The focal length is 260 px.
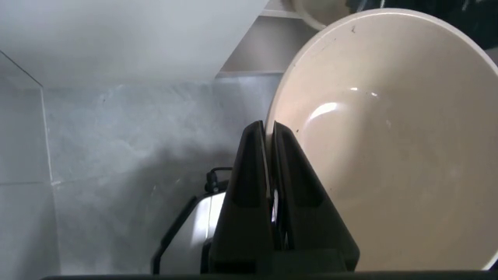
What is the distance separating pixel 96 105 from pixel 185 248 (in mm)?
465

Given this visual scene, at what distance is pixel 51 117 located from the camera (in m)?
0.65

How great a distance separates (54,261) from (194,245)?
1.215ft

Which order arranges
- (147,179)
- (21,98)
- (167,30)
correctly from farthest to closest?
(147,179)
(21,98)
(167,30)

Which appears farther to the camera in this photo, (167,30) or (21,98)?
(21,98)

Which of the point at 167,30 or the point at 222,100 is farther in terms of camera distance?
the point at 222,100

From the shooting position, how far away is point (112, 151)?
70.4 cm

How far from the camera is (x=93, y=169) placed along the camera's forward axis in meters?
0.68

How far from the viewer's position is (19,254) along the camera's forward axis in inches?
18.11

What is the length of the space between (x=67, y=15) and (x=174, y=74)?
0.30m

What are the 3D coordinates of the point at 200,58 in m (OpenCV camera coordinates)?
(-0.107, -0.192, 0.564)

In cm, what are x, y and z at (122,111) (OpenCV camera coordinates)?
(-36.0, -9.3, 72.4)

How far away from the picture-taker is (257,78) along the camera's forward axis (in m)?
0.93

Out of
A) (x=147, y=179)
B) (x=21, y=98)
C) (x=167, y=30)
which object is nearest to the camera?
(x=167, y=30)

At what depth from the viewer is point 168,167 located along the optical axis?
762 mm

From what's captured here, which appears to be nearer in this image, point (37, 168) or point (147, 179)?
point (37, 168)

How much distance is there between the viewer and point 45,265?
1.840ft

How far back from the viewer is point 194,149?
79.8cm

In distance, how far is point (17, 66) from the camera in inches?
17.93

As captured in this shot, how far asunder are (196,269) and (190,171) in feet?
1.05

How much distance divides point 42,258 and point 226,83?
67.4 cm

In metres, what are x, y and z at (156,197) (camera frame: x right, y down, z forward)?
(-0.269, 0.156, 0.740)

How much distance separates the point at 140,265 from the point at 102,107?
45.6 cm
